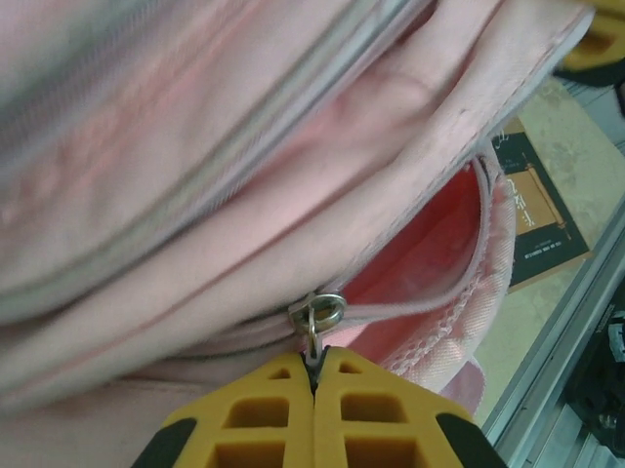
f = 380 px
How far do you reckon the surface at (330, 359) is from the surface at (541, 311)?
[a] 33.7 cm [b] 72.0 cm
=> [a] 33.7 cm
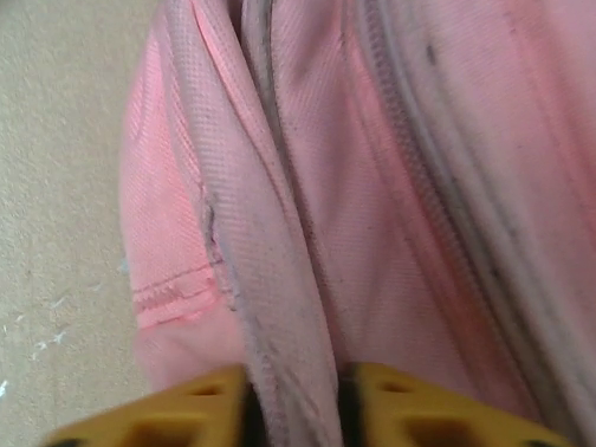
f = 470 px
How far do you reckon the surface at (448, 339) is from the surface at (338, 112)?
[a] 9.4 cm [b] 5.7 cm
=> [b] 5.7 cm
